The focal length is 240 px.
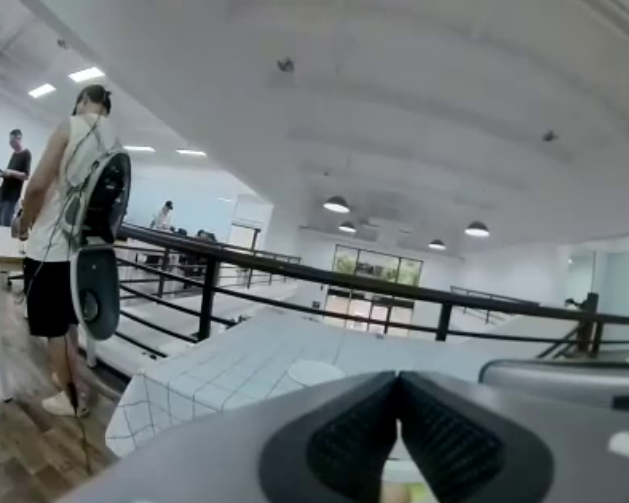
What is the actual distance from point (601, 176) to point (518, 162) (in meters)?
1.419

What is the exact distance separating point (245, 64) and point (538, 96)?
3.697 metres

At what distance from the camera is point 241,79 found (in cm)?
282.1

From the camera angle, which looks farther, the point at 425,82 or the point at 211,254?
the point at 425,82

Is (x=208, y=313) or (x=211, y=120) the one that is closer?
(x=208, y=313)

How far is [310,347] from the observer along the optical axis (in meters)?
0.822

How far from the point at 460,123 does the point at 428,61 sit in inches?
45.83

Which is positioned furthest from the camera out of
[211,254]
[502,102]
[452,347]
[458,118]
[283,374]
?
[458,118]

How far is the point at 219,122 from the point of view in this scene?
2933 mm

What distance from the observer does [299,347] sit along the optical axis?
2.650 feet

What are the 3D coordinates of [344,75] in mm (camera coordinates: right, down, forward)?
(257, -2346, 2814)

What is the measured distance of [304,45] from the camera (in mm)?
2481

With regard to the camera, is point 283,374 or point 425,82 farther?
point 425,82

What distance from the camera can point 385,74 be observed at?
2.561 m

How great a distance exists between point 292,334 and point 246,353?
269 millimetres

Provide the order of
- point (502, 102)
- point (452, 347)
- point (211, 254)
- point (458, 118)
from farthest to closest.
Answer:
point (458, 118)
point (502, 102)
point (211, 254)
point (452, 347)

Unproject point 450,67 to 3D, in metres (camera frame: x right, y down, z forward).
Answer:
(1.416, -2.180, 2.056)

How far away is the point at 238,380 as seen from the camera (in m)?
0.534

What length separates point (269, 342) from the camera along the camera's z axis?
0.813m

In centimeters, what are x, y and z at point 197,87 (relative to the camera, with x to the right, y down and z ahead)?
(-138.1, -173.7, 237.3)

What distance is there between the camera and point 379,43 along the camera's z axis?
84.89 inches

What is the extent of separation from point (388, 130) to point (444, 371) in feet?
12.758

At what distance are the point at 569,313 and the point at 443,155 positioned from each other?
3516 mm
